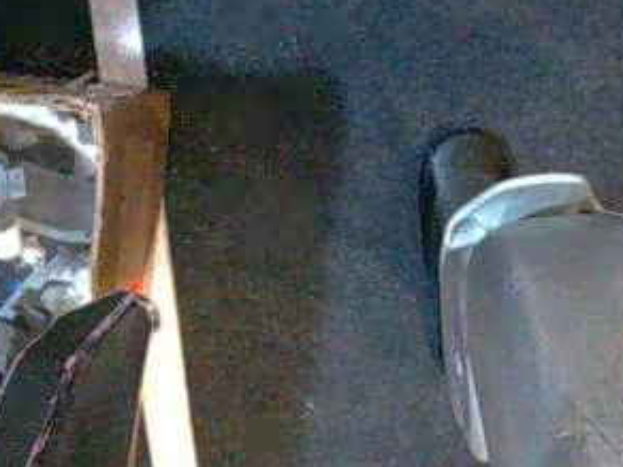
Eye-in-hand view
Q1. is the dark floor mat @ x=306, y=235 further away than 130 cm from cam
A1. Nope.

Q2. depth from camera for the spot at pixel x=124, y=9
Use centimeters. A rough figure will do.
A2. ~61 cm.

Q3. Between the spot at pixel x=564, y=229 and the spot at pixel x=171, y=401, which is nearer the lens?
A3. The spot at pixel x=564, y=229.

Q4. Estimate the camera's range to the spot at pixel x=481, y=229. Use centimeters. A rough figure will do.
A4. ~33 cm.

